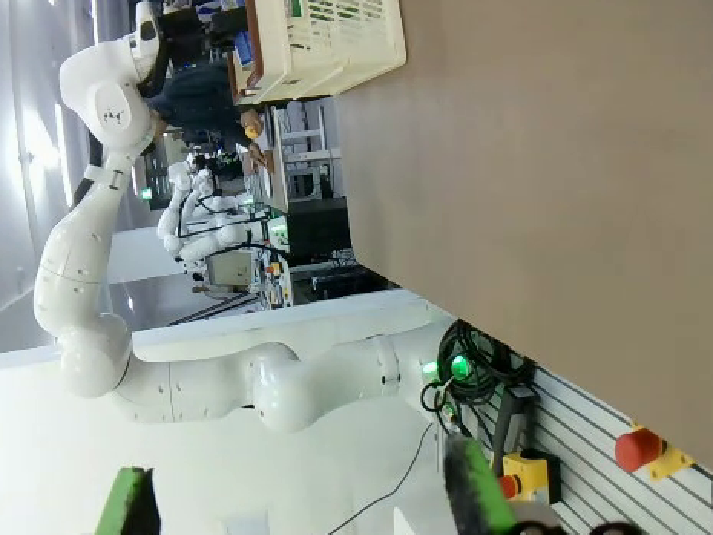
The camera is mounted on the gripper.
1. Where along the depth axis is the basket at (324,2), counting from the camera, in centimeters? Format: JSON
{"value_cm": 66.5}
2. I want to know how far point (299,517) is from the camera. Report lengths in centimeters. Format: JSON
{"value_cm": 203.2}
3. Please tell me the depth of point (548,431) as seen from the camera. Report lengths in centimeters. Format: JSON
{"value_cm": 76.1}
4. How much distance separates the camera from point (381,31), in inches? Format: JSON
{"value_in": 27.4}
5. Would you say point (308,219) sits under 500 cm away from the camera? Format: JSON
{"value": true}
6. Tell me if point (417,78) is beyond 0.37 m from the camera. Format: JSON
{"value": true}
